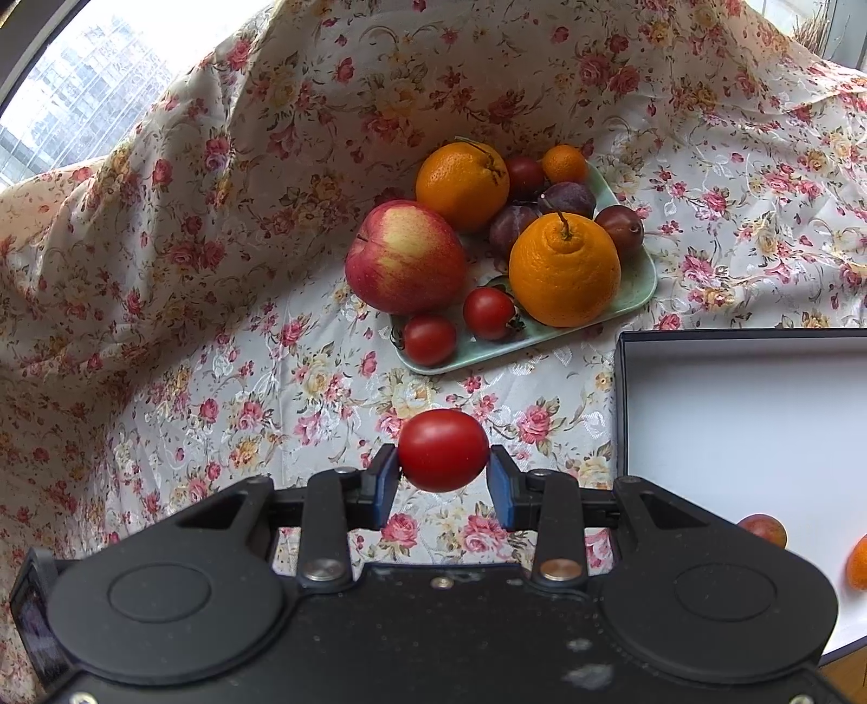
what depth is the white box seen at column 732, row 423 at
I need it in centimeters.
20.3
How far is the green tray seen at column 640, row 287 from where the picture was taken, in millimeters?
248
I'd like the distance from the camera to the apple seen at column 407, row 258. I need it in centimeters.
22.6
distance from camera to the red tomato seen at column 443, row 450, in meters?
0.123
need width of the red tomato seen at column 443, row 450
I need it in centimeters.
3.0
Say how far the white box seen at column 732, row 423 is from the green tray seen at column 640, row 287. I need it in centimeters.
10.9
